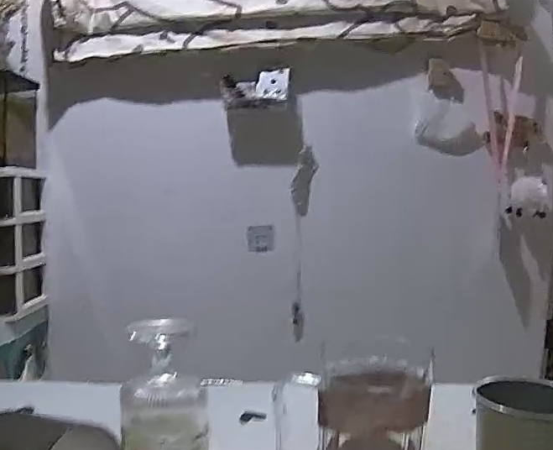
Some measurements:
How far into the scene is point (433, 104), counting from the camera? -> Roughly 4.3 feet
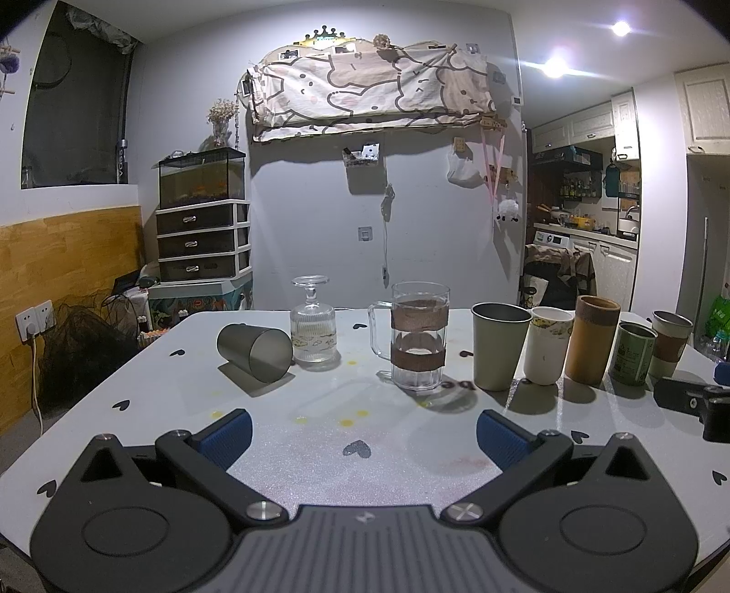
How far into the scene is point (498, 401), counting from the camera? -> Roughly 1.3 feet
